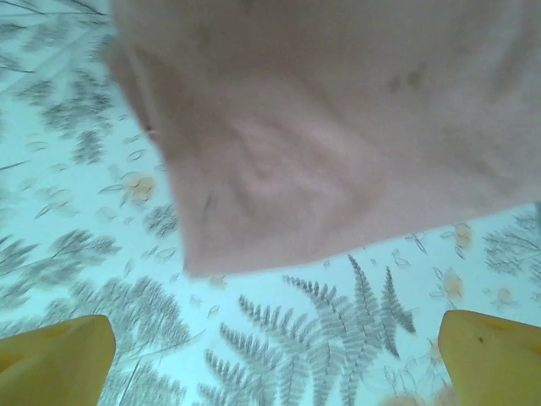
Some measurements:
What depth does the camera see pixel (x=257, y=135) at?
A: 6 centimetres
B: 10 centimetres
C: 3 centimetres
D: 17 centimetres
D
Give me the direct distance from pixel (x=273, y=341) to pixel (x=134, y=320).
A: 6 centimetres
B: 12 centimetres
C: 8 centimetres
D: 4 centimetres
C
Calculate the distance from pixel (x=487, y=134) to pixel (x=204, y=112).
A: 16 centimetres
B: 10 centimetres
A
